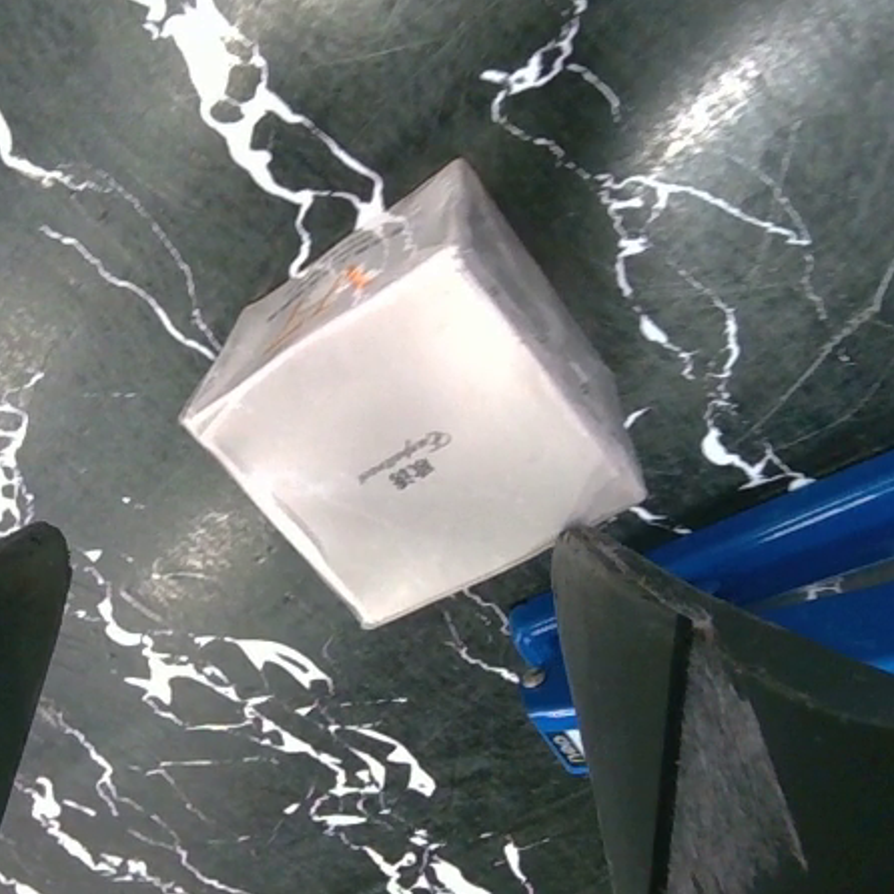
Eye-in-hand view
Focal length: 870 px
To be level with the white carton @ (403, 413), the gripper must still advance 0.009 meters.
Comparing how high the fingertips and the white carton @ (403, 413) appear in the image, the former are lower.
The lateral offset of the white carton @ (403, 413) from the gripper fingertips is 0.016 meters to the right.
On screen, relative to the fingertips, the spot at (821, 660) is lower.
